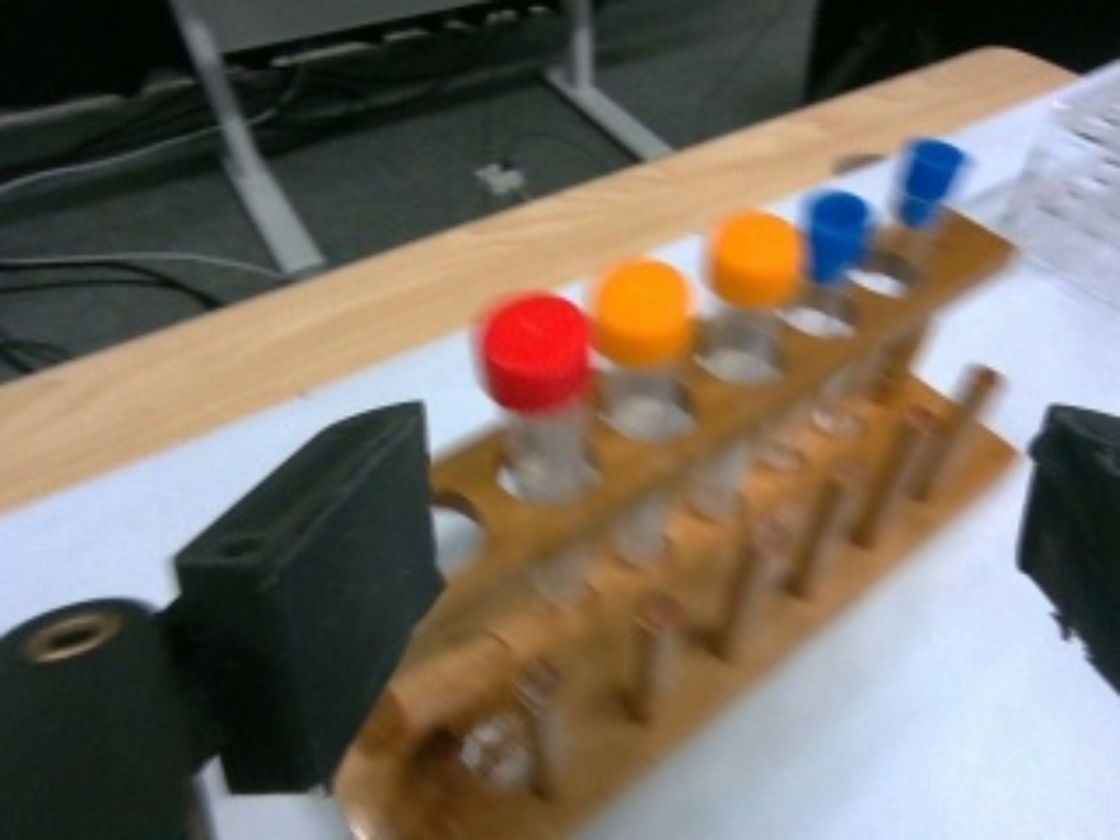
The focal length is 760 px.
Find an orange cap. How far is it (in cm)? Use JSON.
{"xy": [638, 299], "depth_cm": 15.0}
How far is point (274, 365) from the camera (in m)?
0.334
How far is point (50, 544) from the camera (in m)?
0.248
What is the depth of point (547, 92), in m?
1.792
